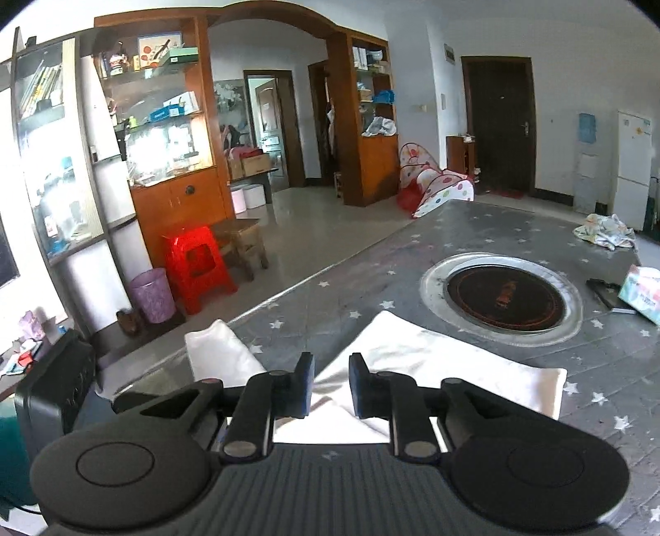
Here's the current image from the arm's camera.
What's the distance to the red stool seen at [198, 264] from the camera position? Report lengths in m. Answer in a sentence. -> The red stool seen at [198, 264] has a depth from the camera of 1.83 meters.
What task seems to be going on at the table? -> Handling a white cloth
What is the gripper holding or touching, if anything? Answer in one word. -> Nothing
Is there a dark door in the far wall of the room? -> Yes, there is
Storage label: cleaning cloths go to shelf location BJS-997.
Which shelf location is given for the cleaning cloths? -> BJS-997
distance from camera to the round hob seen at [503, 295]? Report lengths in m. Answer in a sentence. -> The z-distance from the camera to the round hob seen at [503, 295] is 0.49 meters.
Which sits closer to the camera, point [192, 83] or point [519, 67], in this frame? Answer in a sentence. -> Comparing point [192, 83] with point [519, 67], the nearer to the camera is point [192, 83].
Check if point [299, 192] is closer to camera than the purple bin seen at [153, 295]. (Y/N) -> N
